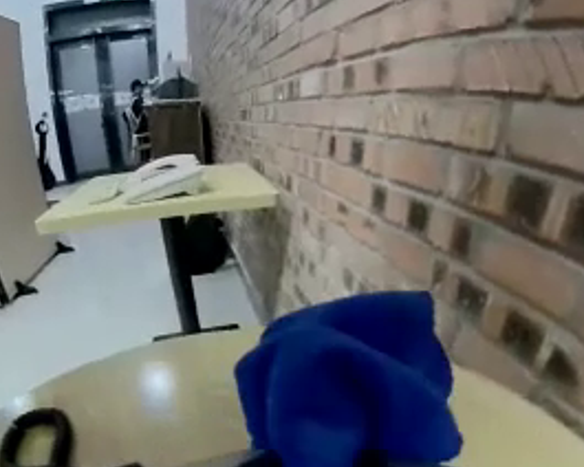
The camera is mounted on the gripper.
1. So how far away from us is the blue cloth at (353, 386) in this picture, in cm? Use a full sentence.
Measured from the camera, the blue cloth at (353, 386) is 10.0 cm away.
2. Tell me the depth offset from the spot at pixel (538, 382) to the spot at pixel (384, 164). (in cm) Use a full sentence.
Along the optical axis, the spot at pixel (384, 164) is offset behind the spot at pixel (538, 382) by 23.4 cm.
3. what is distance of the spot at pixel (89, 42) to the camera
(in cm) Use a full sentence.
The z-distance from the camera to the spot at pixel (89, 42) is 468.8 cm.
